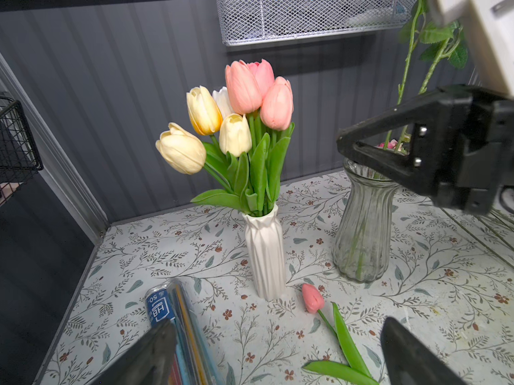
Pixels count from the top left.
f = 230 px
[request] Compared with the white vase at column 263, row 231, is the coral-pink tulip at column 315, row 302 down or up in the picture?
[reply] Down
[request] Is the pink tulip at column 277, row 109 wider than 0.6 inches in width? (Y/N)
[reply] Y
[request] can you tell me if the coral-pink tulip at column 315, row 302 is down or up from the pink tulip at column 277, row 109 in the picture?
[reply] Down
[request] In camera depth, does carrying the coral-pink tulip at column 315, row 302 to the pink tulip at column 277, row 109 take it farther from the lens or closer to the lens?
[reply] Closer
